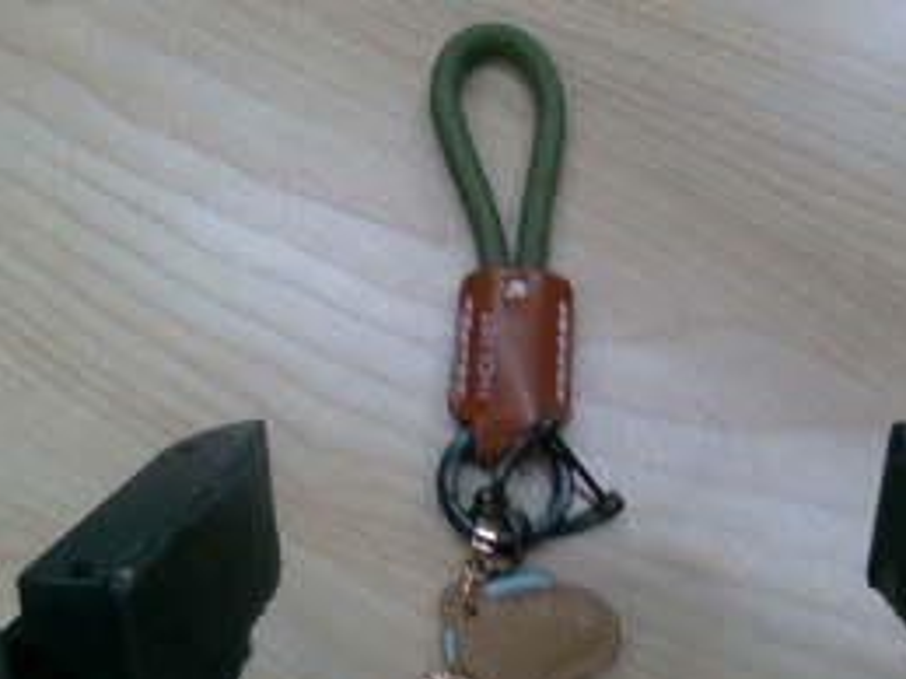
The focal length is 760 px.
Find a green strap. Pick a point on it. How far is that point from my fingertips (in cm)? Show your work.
Where the fingertips would meet: at (572, 463), depth ≈ 11.2 cm
Green strap: at (491, 43), depth ≈ 18.0 cm
Ahead = object depth - fingertip depth = 18.0 - 11.2 = 6.8 cm
Right of the fingertips ≈ -1.4 cm
Down from the fingertips ≈ -9.6 cm
Total distance = √(ahead² + right² + down²) = √(6.8² + (-1.4)² + (-9.6)²) = 11.8 cm
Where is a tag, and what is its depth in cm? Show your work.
Pixel: (515, 302)
Edge pixels: (510, 271), (510, 446)
Size in the image = 446 - 271 = 175 px
True size ≈ 3.7 cm
Depth = focal length × true size / size in the image = 760 × 3.7 / 175 = 16.1 cm
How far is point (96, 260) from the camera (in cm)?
17.7
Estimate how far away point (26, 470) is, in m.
0.17
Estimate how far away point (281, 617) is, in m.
0.16
